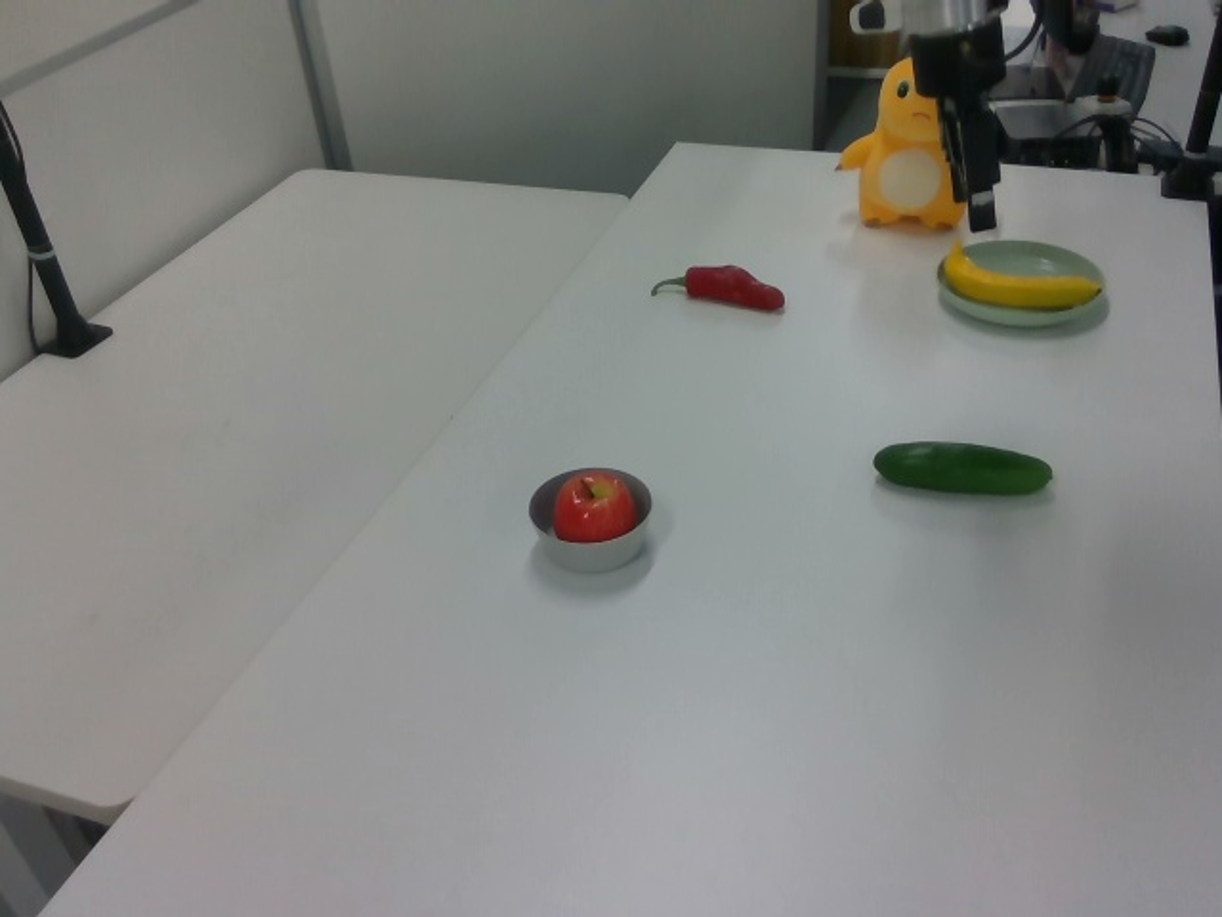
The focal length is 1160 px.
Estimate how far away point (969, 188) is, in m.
0.972
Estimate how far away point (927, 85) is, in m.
0.985
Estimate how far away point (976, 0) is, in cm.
93.4
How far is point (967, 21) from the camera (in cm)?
94.0
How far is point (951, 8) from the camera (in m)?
0.936
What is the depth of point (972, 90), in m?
0.970
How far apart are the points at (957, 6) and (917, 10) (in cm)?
3.2
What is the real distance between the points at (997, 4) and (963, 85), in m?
0.065
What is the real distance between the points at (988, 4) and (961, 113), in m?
0.086
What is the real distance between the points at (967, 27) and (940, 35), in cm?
2.1
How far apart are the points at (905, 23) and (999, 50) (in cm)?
8.1
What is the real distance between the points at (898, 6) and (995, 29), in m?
0.082
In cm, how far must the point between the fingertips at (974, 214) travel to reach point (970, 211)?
5.4
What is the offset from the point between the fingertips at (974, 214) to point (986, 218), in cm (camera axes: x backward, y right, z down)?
5.3, -0.7, 1.4
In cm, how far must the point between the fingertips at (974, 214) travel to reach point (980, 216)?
5.9
